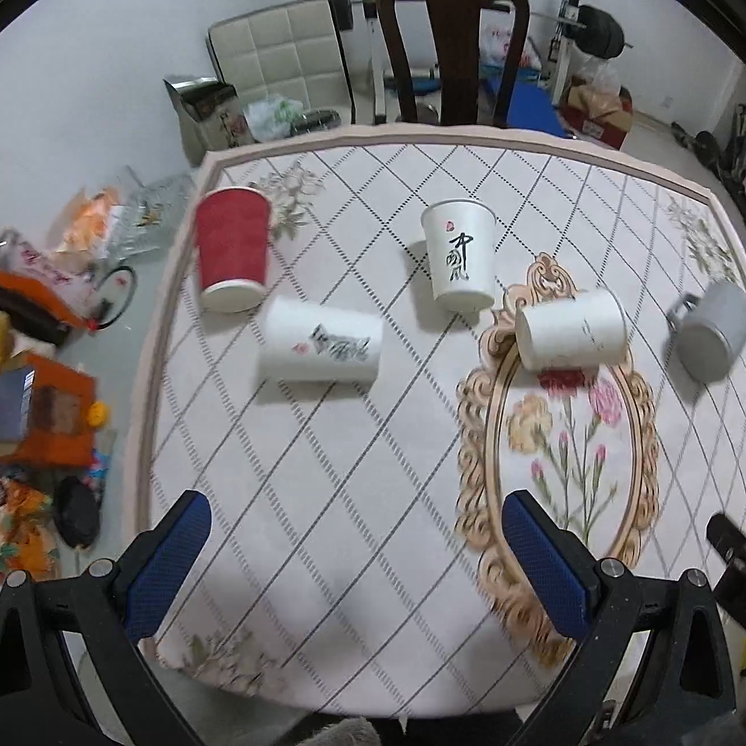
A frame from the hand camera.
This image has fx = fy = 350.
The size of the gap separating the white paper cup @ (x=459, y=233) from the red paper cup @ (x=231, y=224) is 14.9cm.
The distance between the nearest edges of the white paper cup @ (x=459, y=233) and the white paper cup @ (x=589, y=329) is 2.3cm.
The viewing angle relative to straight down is 18 degrees.
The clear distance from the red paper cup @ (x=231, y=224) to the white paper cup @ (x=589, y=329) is 22.4cm.
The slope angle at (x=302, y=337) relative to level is 20 degrees.
